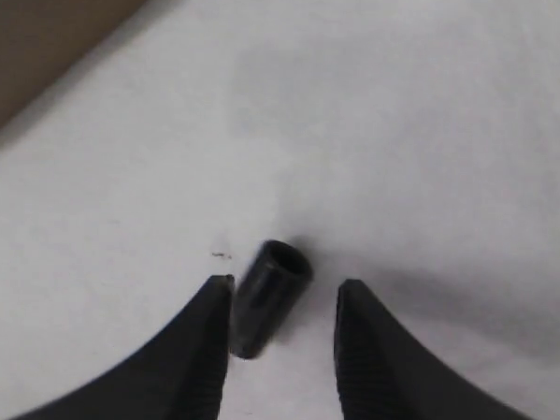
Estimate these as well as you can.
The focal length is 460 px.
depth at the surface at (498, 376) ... 4.9 in
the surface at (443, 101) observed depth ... 4.7 in
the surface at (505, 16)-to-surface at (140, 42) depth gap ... 2.1 in
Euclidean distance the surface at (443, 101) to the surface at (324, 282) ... 2.5 in
